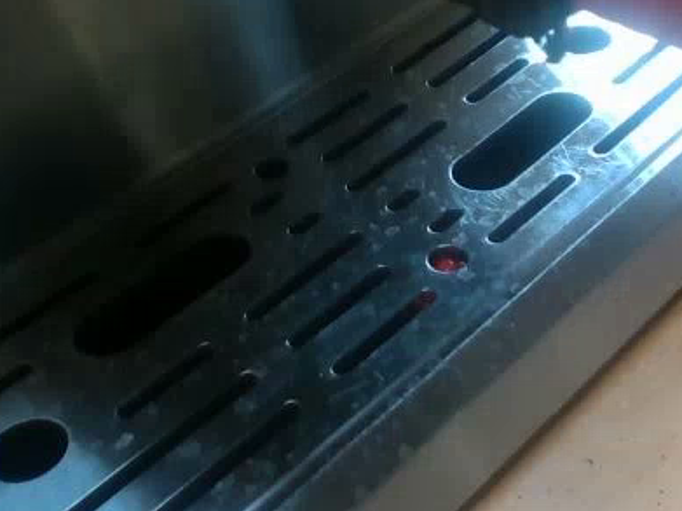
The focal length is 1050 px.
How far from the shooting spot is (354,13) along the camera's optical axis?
36.0 centimetres

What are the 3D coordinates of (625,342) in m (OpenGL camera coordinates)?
(0.089, -0.027, -0.330)

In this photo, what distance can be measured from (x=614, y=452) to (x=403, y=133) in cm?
11.6

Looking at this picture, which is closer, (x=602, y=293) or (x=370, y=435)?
(x=370, y=435)

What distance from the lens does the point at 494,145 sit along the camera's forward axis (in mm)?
328

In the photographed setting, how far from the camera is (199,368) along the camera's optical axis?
0.264 meters

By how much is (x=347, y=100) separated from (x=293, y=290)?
0.092 m

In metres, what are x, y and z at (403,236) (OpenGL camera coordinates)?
(0.017, 0.005, -0.294)

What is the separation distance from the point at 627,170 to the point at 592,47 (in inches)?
2.60

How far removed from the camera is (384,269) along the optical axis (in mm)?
285

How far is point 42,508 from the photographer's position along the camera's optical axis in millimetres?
237

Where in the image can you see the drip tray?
[489, 470]

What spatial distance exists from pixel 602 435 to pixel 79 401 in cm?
14.8

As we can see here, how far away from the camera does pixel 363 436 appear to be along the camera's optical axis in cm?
24.4

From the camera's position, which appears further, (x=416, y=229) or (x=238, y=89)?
(x=238, y=89)

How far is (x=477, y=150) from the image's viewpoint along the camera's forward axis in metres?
0.325

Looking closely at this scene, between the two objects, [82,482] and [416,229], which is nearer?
[82,482]

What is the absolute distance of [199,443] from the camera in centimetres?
24.6
